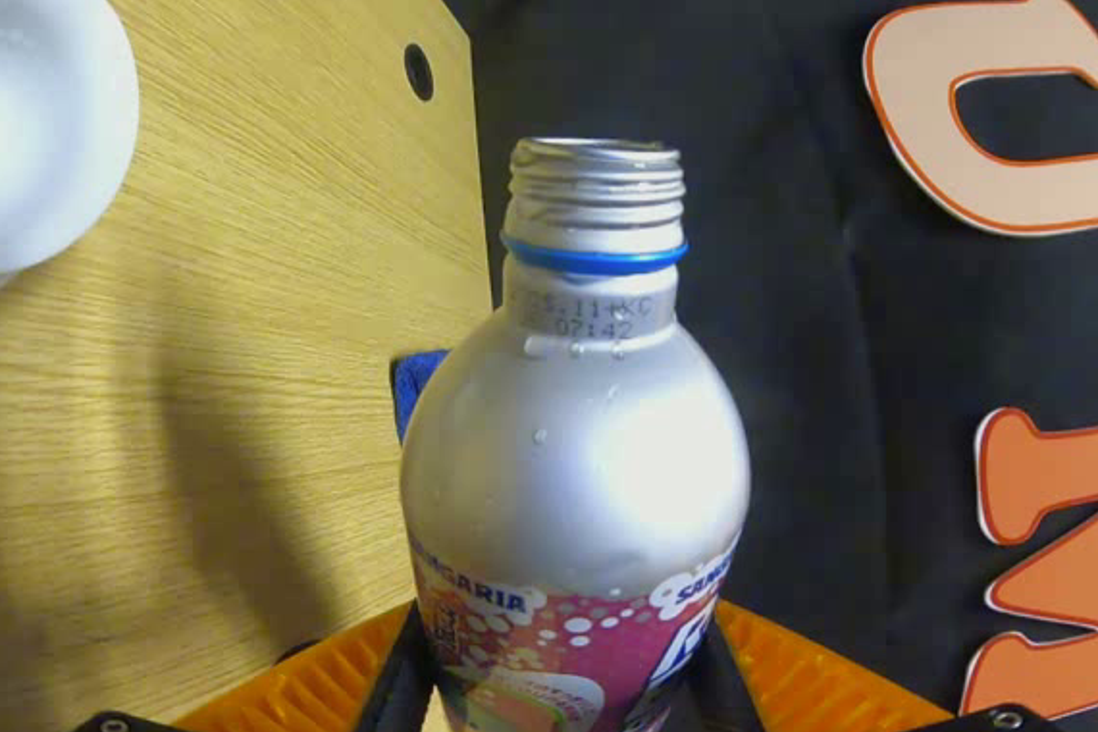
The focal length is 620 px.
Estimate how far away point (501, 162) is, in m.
0.552
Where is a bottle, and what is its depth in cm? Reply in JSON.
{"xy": [576, 438], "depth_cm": 8.7}
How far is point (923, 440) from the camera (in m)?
0.393
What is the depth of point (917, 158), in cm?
41.2
